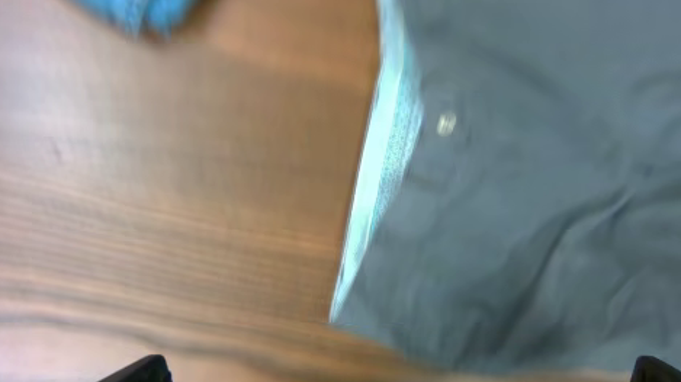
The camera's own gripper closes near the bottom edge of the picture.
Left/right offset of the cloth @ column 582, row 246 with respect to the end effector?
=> Around 18 centimeters to the right.
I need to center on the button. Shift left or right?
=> That's right.
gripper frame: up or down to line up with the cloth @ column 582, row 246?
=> Move the gripper down.
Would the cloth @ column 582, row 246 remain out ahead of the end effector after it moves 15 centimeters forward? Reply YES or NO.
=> YES
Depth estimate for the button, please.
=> Estimated at 44 centimeters.
